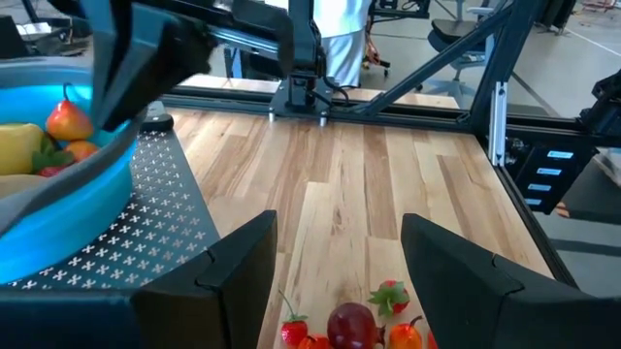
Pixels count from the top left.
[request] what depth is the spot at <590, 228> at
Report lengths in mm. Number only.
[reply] 1750
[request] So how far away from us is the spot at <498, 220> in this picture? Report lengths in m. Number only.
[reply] 0.464
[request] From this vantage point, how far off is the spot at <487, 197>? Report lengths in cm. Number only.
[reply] 50.7
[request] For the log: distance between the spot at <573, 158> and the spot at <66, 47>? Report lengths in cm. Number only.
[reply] 477.8
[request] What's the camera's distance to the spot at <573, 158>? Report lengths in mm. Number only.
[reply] 662
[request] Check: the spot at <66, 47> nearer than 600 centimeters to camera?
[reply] Yes.
